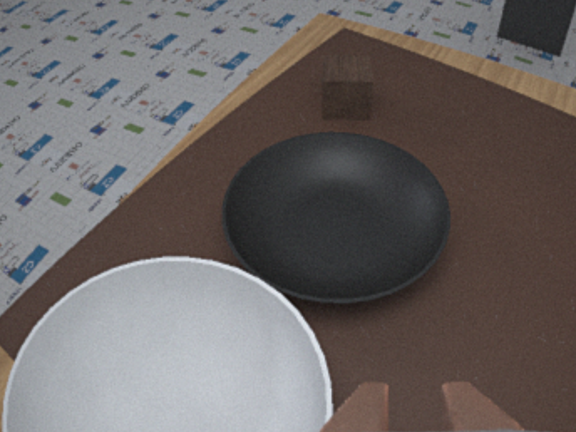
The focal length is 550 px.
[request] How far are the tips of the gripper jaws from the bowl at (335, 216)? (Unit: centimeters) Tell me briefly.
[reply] My estimate: 31.9 cm.
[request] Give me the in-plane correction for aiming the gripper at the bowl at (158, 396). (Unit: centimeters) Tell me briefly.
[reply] 15.8 cm left and 10.5 cm down, roughly.
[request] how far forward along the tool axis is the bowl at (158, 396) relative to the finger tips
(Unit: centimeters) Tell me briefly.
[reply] It's 17.4 cm.
